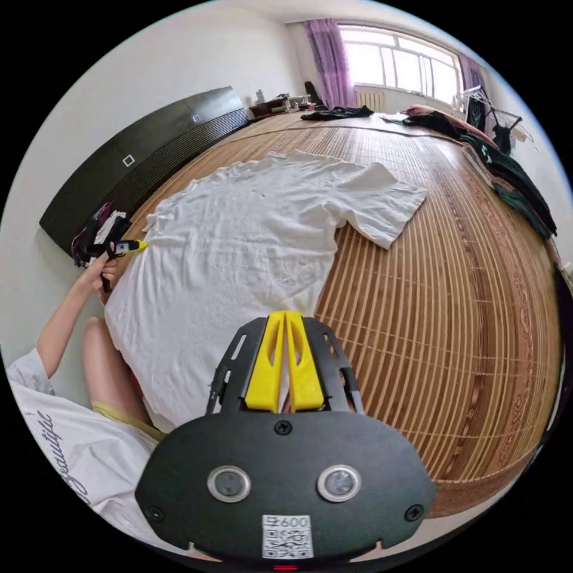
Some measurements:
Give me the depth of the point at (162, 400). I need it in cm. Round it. Roughly 18 cm.
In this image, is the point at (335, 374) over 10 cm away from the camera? No.
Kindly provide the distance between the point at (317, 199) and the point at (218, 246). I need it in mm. Roughly 199 mm.
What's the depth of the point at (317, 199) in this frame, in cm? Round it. Roughly 28 cm.
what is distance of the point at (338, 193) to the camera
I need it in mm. Roughly 272 mm.
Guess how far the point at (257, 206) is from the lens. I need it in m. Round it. Roughly 0.31 m.
